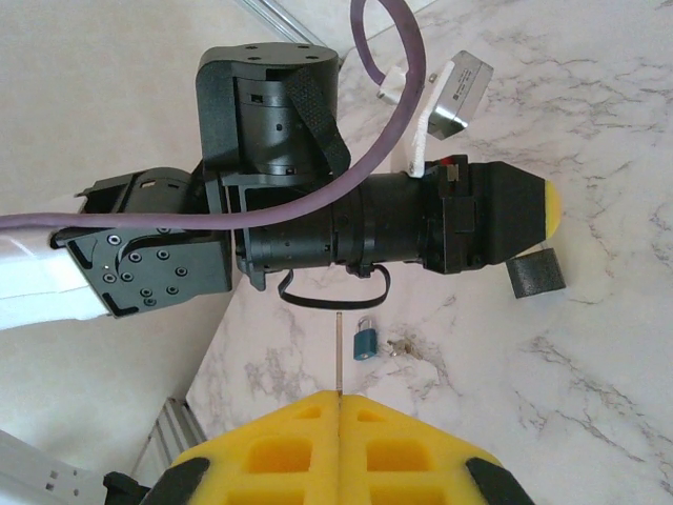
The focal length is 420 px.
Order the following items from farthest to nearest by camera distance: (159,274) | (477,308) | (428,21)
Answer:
(428,21) > (477,308) > (159,274)

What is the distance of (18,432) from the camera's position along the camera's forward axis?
637mm

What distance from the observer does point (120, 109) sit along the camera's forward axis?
667 mm

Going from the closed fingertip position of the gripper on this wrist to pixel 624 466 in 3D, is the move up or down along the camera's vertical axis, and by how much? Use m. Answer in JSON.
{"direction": "down", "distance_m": 0.072}

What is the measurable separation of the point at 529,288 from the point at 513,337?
0.036 meters

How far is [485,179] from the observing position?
232 millimetres

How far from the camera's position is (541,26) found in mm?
400

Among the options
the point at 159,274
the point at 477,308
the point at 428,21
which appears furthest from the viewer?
the point at 428,21

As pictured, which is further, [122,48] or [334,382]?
[122,48]

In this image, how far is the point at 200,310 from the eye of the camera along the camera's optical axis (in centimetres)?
77.1

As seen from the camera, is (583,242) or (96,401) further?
(96,401)

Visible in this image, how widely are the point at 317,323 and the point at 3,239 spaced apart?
0.326 meters

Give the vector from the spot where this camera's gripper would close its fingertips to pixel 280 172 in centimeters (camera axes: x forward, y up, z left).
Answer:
(10.5, 7.6, 2.7)

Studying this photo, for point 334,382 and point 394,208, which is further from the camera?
point 334,382

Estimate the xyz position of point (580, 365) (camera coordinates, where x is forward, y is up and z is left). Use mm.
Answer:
(246, -66, -147)

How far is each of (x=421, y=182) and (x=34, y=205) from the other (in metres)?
0.637

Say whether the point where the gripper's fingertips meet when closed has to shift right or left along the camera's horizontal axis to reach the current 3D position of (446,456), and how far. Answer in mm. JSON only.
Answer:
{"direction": "right", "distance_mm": 17}

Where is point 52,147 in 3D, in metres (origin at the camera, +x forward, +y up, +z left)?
(0.623, 0.164, 0.432)

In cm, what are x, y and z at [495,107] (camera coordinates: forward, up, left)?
(40.1, 14.4, -15.6)

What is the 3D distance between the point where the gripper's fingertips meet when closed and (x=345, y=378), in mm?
323

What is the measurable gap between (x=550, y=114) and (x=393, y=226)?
220 millimetres

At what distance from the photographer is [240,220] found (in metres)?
0.182

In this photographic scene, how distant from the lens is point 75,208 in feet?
0.731

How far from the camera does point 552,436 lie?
241mm

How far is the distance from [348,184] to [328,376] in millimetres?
301

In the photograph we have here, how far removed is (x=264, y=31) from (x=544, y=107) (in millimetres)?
617

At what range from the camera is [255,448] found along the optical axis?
7.0cm
